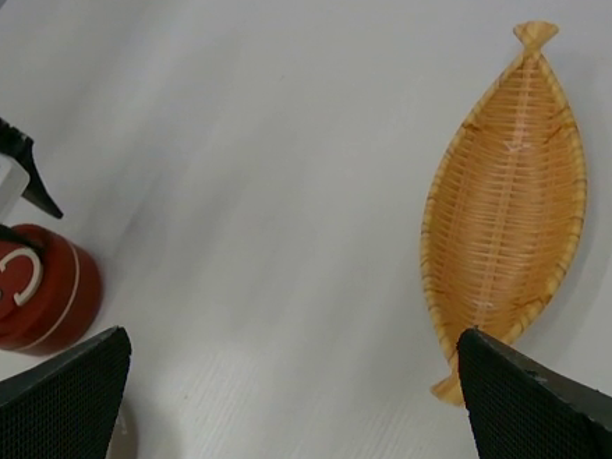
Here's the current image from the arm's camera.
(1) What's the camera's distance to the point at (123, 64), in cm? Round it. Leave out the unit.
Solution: 65
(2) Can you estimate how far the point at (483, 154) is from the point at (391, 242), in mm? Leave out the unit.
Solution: 98
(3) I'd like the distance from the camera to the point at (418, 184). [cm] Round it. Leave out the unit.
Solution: 46
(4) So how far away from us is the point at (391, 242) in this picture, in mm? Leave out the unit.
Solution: 442
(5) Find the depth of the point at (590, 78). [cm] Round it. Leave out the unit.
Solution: 44
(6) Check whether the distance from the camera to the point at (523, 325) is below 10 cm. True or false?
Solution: False.
